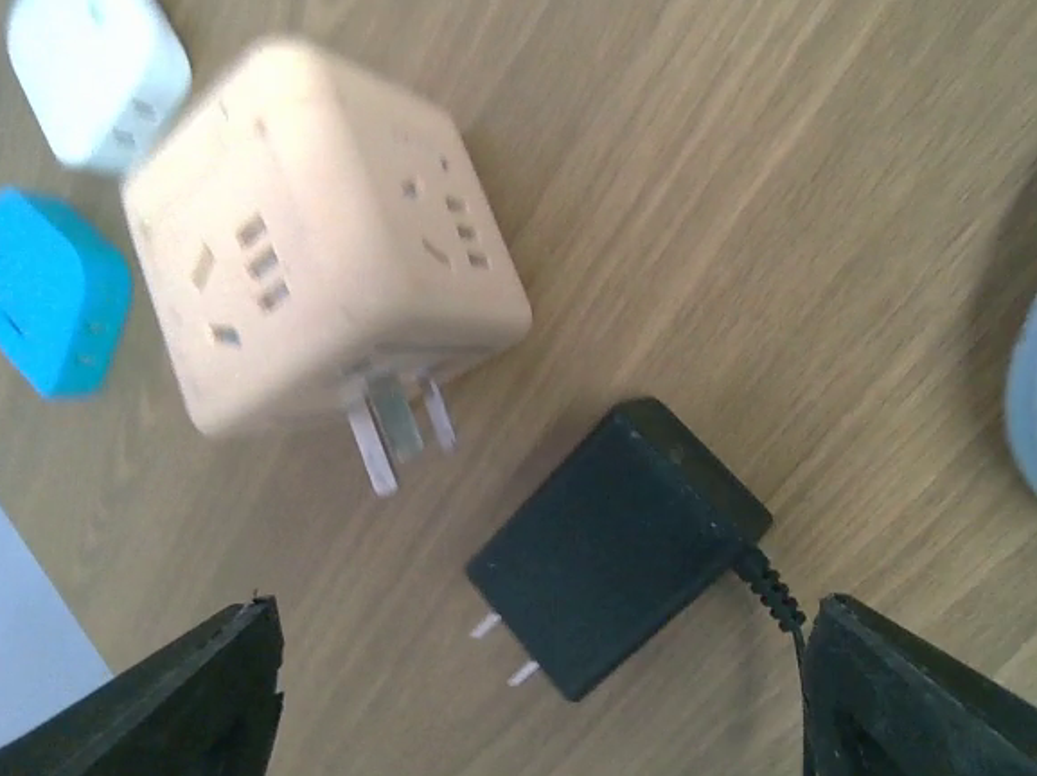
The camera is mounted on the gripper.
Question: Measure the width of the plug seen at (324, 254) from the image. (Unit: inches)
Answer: ~2.8 inches

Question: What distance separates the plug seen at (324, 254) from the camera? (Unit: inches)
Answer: ~4.5 inches

